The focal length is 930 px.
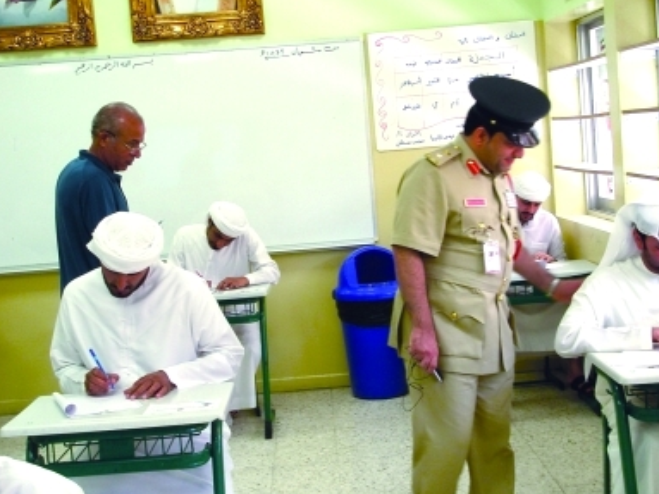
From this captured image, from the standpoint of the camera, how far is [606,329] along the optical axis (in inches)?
118

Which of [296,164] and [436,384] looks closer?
[436,384]

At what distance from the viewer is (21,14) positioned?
5648 mm

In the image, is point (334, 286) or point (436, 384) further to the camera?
point (334, 286)

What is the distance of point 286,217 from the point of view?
5834 millimetres

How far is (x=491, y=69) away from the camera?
575 centimetres

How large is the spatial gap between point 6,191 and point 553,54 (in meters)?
3.50

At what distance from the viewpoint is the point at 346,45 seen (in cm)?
573

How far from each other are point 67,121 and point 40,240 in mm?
762

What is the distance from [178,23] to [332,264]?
1.77 m

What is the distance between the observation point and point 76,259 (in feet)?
12.0

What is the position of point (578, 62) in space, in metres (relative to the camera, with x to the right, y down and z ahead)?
(1.43, -1.05, 5.26)

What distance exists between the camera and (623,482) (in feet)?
9.23

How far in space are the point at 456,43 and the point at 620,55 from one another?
58.1 inches

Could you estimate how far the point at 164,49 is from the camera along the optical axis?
5.71 meters

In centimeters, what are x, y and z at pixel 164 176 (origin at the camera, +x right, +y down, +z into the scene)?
(-103, -44, 581)

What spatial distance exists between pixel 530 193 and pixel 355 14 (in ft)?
5.29

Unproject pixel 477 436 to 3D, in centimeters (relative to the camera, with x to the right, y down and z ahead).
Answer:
(49, 62, 306)

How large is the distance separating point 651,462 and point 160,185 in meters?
3.78

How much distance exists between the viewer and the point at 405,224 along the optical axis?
2895mm

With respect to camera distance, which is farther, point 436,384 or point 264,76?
point 264,76
